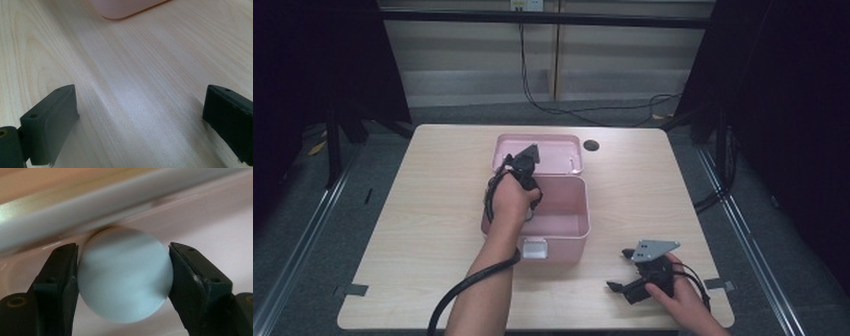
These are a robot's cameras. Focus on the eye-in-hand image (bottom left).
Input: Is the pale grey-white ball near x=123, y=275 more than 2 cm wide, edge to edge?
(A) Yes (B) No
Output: A
